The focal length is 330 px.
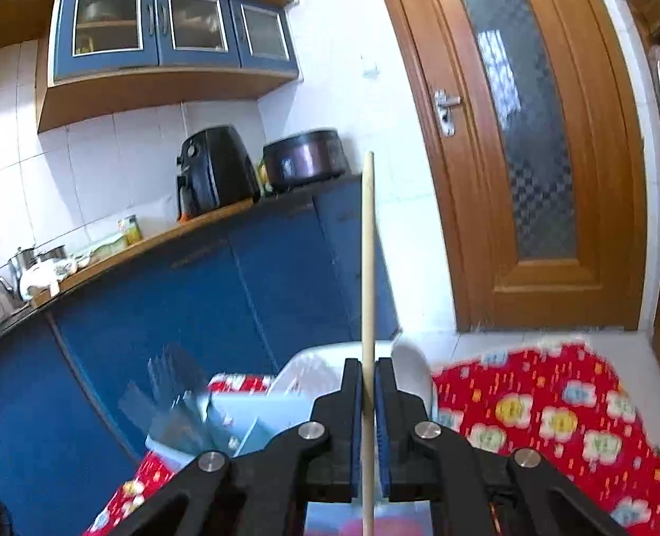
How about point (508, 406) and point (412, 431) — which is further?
point (508, 406)

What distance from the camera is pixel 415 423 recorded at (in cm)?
7.9

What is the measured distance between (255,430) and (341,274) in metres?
0.989

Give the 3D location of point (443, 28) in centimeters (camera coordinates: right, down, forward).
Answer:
(40.2, -93.9, 95.2)

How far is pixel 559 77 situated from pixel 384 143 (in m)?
0.775

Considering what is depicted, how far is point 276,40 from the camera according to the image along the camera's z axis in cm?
120.1

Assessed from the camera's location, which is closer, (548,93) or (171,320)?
(171,320)

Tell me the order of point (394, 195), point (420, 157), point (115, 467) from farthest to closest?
point (394, 195) → point (420, 157) → point (115, 467)

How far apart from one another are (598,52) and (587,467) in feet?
4.253

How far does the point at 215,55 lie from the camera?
94.6 cm

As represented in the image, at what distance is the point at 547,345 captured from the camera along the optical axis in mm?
324

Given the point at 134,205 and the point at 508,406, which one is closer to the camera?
the point at 508,406

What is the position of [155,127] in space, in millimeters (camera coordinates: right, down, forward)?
(-707, -561, 1081)

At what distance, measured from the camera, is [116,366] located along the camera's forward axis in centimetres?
52.3

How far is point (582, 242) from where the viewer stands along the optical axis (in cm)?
96.5

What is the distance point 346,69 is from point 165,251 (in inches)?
43.15

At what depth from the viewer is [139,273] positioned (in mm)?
586

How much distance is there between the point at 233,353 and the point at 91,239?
0.659m

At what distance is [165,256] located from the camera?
0.639 m

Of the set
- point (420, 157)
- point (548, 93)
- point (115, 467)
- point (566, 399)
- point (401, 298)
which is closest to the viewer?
point (566, 399)

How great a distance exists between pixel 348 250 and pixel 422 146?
20.33 inches

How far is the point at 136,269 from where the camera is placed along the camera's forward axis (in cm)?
58.0

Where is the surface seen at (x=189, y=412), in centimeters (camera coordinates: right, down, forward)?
(-11.0, 10.8, 21.5)
